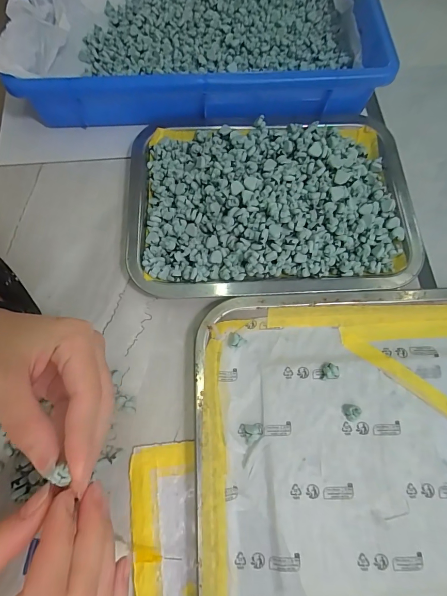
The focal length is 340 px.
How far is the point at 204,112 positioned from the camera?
353mm

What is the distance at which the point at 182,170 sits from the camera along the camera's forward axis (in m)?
0.324

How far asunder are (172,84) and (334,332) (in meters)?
0.271

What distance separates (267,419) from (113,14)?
1.660 ft

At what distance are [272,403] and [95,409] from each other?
5.67 inches

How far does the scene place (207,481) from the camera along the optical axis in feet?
0.781

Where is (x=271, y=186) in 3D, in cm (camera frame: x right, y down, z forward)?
(4.2, -9.8, 29.5)

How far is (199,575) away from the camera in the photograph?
0.220 metres

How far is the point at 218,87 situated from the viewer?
1.048 ft

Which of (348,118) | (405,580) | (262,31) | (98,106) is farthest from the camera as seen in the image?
(262,31)

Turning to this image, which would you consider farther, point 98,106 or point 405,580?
point 98,106

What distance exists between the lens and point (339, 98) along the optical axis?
360 millimetres

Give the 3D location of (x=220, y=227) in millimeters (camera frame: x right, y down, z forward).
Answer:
(-2, -62, 295)

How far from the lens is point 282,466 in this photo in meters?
0.256

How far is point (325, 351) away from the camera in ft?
0.953

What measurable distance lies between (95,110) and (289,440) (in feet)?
1.167

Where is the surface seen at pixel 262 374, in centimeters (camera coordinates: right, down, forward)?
(3.3, 6.4, 28.1)

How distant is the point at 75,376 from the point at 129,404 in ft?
0.311

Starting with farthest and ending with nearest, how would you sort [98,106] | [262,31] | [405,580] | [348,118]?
1. [262,31]
2. [348,118]
3. [98,106]
4. [405,580]

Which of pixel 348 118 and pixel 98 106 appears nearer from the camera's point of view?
pixel 98 106

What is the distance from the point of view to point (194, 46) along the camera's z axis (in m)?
0.403

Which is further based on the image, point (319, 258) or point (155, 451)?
point (319, 258)

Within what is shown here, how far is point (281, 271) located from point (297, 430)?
13.3 centimetres
